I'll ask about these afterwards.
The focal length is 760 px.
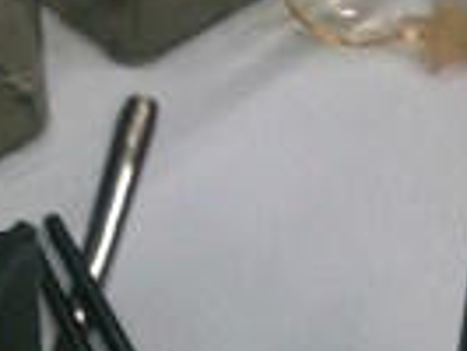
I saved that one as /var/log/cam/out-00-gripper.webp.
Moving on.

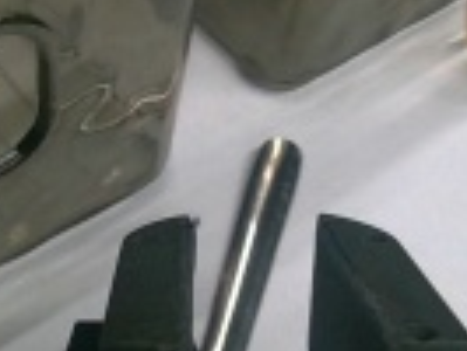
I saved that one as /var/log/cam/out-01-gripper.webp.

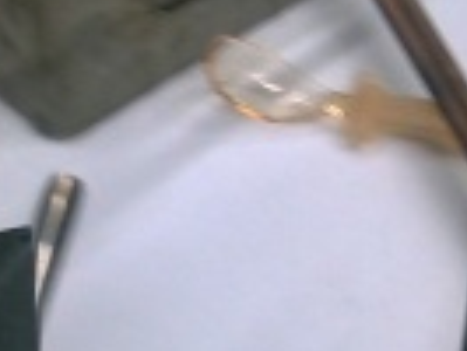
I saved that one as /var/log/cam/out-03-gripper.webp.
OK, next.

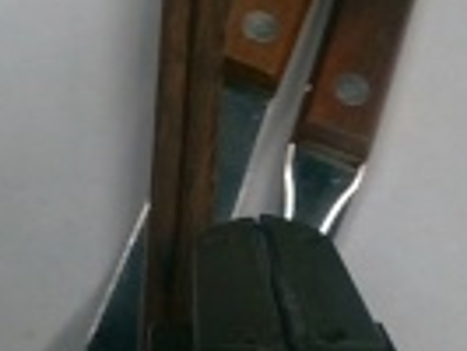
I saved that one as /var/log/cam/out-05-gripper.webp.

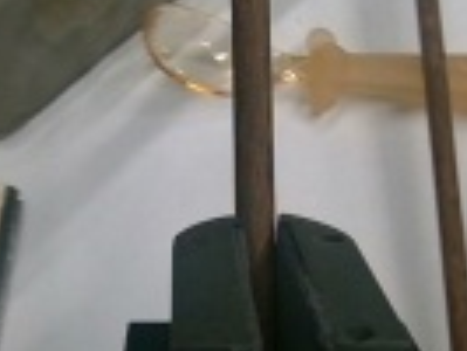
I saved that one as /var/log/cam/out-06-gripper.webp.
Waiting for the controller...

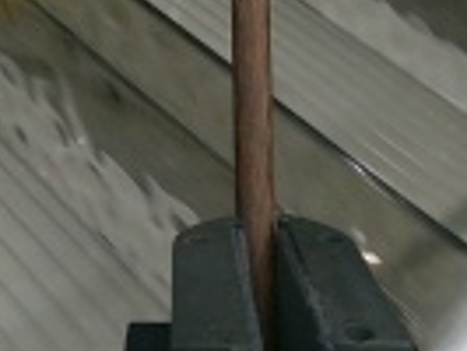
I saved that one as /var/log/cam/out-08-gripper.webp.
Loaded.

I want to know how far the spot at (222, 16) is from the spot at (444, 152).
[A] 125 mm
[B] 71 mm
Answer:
A
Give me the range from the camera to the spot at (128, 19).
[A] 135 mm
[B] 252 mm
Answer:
B
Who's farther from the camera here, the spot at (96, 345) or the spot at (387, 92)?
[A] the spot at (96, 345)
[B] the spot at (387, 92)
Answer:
B
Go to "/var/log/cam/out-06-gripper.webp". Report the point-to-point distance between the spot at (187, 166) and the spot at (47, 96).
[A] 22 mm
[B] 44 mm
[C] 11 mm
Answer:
B
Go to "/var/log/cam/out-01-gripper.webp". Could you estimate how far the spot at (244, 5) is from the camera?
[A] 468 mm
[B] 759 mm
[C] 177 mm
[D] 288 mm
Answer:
C
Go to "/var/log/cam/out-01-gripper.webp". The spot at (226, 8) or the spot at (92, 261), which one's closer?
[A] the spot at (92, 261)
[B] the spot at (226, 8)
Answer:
A
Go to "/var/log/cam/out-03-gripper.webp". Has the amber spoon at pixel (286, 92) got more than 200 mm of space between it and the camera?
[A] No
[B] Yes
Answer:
B
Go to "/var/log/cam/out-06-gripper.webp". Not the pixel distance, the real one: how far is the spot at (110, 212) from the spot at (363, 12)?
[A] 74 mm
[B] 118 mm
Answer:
B
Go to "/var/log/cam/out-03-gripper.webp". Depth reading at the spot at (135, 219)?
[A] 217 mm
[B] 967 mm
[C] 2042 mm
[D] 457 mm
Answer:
A
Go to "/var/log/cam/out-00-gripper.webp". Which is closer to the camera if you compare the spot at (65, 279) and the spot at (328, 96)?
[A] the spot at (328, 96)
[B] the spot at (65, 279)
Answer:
B
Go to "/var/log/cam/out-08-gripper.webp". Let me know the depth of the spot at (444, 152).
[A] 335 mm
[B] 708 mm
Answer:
A
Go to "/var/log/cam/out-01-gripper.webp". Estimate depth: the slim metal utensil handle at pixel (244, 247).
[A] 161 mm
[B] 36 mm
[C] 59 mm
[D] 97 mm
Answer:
A
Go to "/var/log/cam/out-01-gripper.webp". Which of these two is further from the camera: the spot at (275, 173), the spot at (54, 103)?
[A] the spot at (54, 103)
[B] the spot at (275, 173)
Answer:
B
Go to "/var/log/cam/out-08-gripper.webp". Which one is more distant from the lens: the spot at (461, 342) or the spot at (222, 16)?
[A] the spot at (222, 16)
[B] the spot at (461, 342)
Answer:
A
